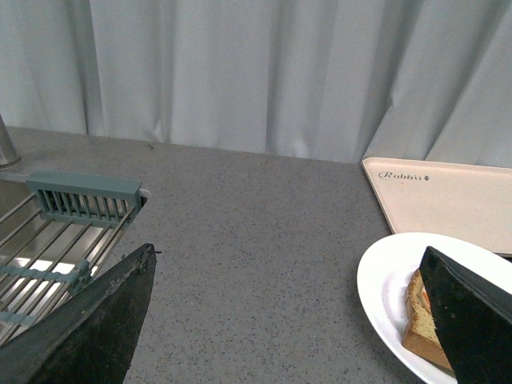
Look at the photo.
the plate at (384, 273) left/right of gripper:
Right
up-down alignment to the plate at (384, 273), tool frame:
20 cm down
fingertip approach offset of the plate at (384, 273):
21 cm
